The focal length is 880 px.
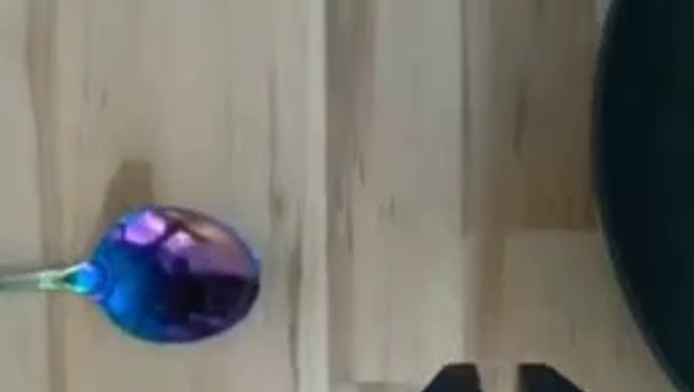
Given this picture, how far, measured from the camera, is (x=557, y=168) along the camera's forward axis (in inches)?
11.11

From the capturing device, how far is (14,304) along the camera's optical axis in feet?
0.99

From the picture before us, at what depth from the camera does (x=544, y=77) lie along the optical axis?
0.28 metres

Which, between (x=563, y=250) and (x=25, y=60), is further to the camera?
(x=25, y=60)

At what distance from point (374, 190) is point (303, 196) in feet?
0.08

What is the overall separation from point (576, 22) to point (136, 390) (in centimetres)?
18.9

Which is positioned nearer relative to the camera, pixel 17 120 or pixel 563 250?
pixel 563 250

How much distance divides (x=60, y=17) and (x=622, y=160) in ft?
0.62

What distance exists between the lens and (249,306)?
287mm

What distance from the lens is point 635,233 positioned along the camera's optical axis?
0.878ft

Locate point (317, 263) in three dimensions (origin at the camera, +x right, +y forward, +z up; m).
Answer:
(-0.009, 0.290, -0.022)

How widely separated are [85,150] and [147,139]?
0.02 metres

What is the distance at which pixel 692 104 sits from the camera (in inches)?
10.47

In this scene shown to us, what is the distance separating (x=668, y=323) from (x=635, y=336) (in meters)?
0.01

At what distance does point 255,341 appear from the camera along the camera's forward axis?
11.50 inches

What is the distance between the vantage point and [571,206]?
28.2cm

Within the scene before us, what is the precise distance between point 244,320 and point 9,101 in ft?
0.35

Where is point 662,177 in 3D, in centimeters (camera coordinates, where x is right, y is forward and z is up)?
(9.9, 26.8, 0.6)

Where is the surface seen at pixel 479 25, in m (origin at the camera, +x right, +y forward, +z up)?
(0.043, 0.286, 0.055)

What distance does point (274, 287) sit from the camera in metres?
0.29
